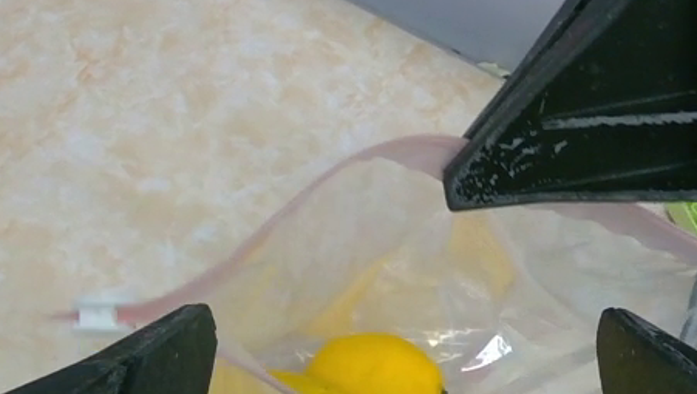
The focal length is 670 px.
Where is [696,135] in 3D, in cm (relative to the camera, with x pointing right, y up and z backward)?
(9.3, 1.7, -17.2)

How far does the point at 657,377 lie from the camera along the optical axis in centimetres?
10.6

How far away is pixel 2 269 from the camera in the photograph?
0.462 meters

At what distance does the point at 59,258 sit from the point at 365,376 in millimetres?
237

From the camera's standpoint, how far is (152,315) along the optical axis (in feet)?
1.490

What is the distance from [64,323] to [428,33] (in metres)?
0.463

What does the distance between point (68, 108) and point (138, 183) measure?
9.4cm

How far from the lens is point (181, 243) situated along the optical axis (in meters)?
0.494

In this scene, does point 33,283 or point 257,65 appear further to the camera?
point 257,65

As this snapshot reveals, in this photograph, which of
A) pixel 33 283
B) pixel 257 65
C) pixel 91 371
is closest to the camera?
pixel 91 371

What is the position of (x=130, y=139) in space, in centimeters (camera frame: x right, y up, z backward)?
(-17.1, 4.4, -54.5)

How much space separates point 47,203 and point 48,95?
10.8 cm

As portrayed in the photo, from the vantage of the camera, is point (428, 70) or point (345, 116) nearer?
point (345, 116)

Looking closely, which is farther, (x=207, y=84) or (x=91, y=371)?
(x=207, y=84)

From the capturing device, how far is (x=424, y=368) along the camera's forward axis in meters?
0.382

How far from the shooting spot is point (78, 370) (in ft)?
0.350

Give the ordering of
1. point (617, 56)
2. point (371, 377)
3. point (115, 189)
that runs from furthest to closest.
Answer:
1. point (115, 189)
2. point (371, 377)
3. point (617, 56)

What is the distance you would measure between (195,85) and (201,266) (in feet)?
0.596

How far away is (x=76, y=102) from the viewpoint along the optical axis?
560 mm

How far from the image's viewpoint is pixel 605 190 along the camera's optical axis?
0.609 feet

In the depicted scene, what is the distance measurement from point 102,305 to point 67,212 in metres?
0.082

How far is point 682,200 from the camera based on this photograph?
0.178m

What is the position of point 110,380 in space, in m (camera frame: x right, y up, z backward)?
(-0.035, -0.027, -0.100)
